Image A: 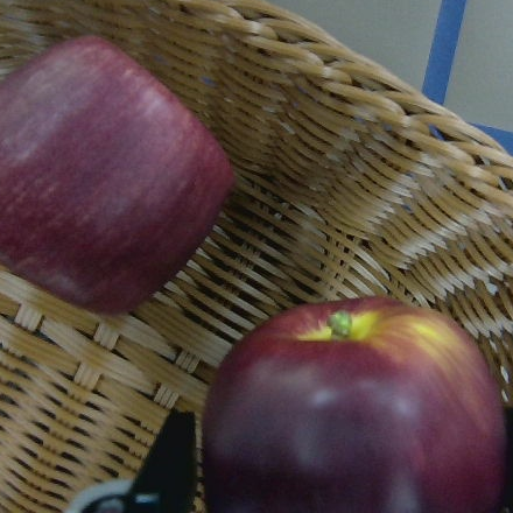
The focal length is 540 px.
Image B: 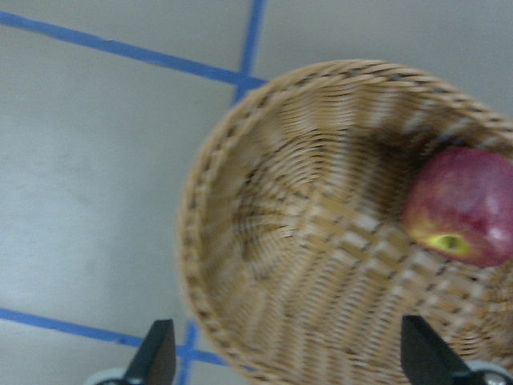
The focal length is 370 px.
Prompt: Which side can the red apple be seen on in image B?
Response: right

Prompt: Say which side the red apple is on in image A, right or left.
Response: right

